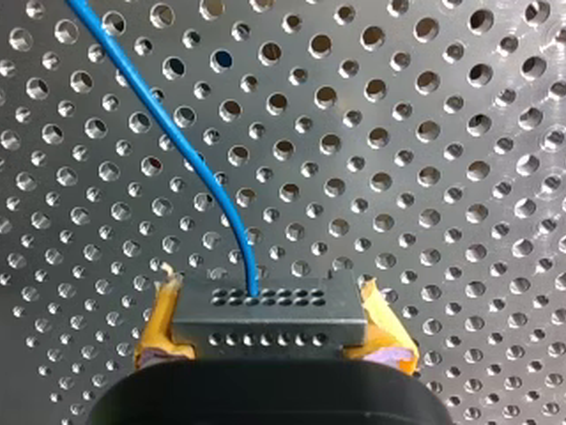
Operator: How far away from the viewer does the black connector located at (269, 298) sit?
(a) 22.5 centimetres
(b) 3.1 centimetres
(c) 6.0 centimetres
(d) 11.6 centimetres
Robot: (d)
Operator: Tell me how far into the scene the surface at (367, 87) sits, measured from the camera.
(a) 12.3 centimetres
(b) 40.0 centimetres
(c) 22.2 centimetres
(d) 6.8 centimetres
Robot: (c)
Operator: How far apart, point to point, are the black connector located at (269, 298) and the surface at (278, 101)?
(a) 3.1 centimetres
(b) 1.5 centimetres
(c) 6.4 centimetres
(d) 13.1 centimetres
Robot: (d)
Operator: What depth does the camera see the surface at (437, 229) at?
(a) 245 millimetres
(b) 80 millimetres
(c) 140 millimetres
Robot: (a)
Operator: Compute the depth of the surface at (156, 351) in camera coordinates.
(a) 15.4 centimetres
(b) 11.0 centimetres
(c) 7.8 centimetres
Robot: (b)
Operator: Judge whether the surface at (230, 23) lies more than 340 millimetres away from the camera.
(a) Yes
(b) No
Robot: (b)
